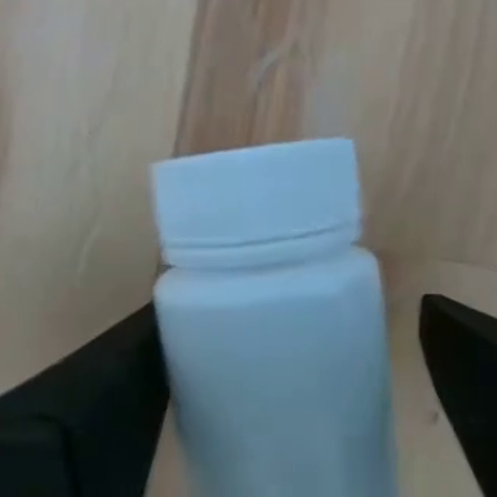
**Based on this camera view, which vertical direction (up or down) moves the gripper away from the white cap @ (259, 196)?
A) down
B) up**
A

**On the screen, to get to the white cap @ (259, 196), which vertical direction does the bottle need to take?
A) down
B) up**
B

